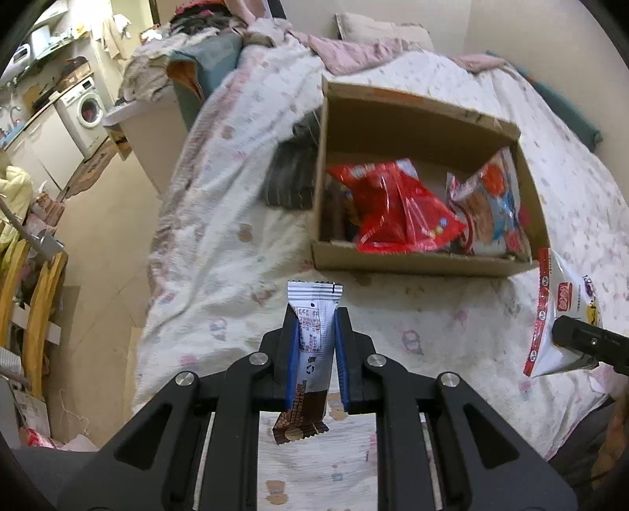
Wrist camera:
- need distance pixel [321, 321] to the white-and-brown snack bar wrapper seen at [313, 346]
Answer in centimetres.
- 1.3 cm.
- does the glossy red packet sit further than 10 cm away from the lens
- Yep.
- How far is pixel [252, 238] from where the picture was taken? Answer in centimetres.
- 30.3 cm.
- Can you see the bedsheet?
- Yep.
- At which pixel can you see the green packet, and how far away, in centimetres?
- This image doesn't seem to have a green packet in it.
